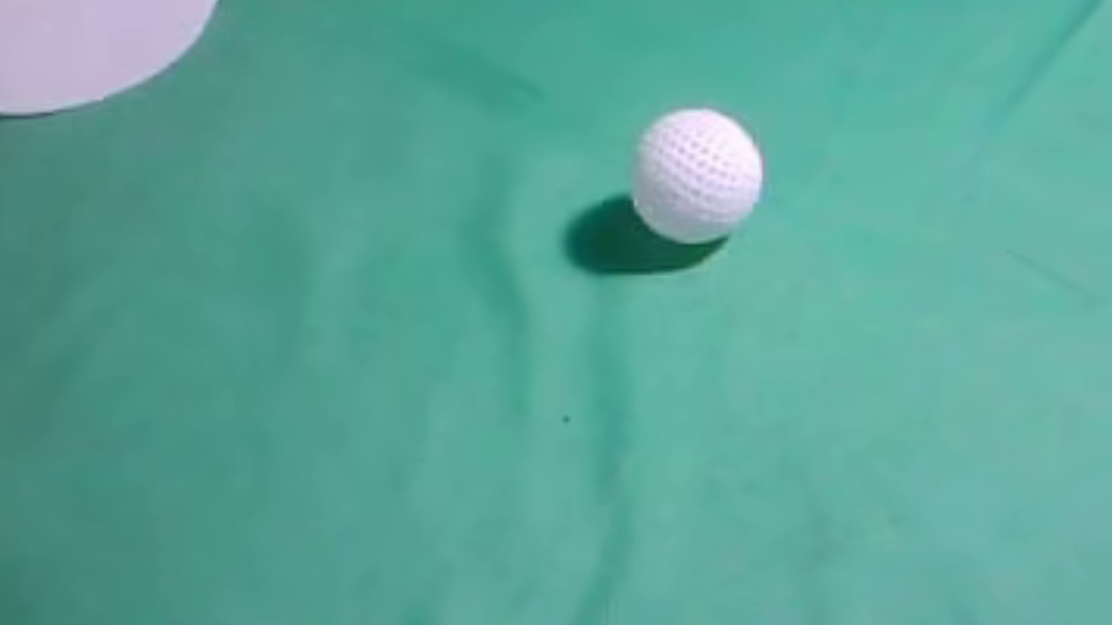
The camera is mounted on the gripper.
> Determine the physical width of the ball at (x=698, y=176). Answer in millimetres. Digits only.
40
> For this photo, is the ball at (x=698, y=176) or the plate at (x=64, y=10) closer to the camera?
ball
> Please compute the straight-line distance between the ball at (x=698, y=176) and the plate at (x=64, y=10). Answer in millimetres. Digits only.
313
